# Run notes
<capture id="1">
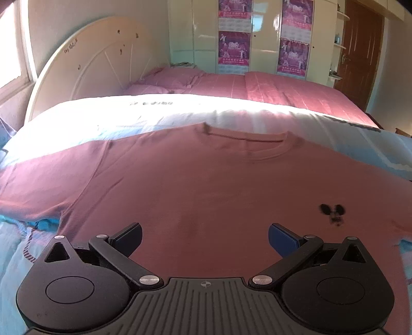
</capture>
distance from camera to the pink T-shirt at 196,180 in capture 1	11 inches
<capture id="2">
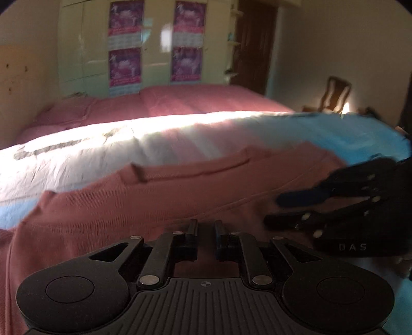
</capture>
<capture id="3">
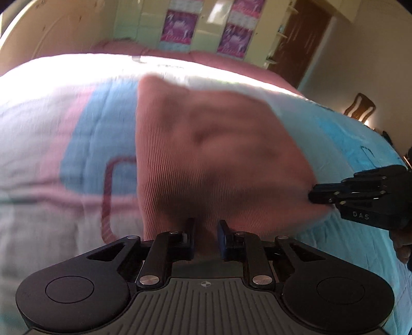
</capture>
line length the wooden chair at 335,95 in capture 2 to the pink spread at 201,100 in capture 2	86 inches
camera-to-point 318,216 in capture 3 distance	9 inches
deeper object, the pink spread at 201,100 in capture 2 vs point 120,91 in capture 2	point 120,91 in capture 2
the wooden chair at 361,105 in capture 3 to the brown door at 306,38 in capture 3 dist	60 inches
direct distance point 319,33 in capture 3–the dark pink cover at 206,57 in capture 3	108 inches
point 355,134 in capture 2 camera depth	16 inches
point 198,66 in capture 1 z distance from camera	86 inches
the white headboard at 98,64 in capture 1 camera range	36 inches
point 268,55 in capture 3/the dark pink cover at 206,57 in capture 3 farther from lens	point 268,55 in capture 3
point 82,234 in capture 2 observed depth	5 inches
